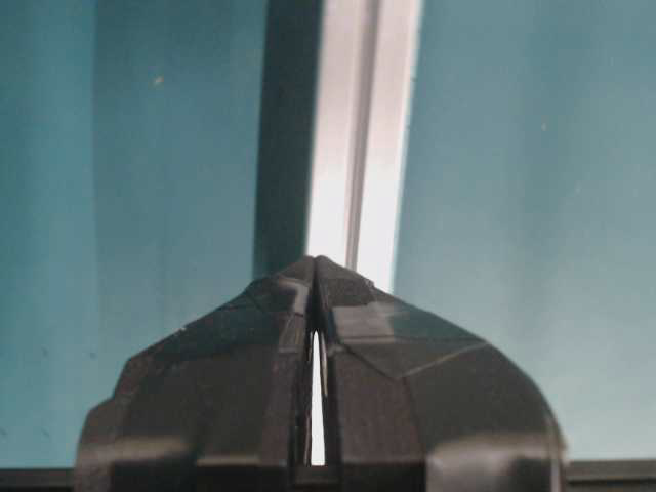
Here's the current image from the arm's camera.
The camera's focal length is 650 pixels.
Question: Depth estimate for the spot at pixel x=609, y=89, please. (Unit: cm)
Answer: 26.4

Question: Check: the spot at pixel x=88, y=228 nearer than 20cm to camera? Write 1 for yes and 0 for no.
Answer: 0

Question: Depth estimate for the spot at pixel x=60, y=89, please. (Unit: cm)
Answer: 25.8

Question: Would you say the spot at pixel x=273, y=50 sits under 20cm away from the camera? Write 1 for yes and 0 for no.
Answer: 0

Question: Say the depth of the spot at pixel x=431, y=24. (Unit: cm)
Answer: 25.7

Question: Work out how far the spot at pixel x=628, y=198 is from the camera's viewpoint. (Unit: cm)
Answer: 27.4

